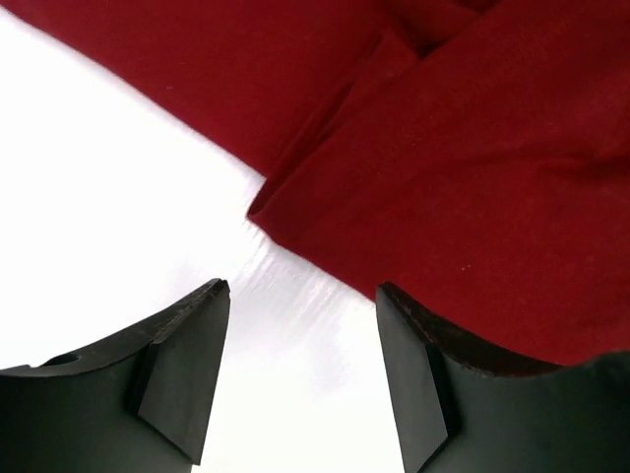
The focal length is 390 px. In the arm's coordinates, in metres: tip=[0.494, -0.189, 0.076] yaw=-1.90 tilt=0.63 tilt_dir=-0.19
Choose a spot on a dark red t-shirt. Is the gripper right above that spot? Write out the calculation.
Dark red t-shirt: pixel (472, 168)
Spot straight below the gripper: (313, 255)
Error right in the image ≈ 0.071 m
Error up in the image ≈ 0.041 m
Image right, in the arm's axes = (cos(yaw), sin(yaw)) = (cos(-1.90), sin(-1.90)) = (-0.323, -0.946)
Image up, in the arm's axes = (-sin(yaw), cos(yaw)) = (0.946, -0.323)
Move = error right × image right + error up × image up = 0.071 × (-0.323, -0.946) + 0.041 × (0.946, -0.323) = (0.016, -0.080) m
New position = tip + move = (0.494, -0.189) + (0.016, -0.080) = (0.510, -0.269) m
Distance to move = √(0.016² + (-0.080)²) = 0.082 m
Lined up (within 0.02 m)? 0.082 ≥ 0.02, so no
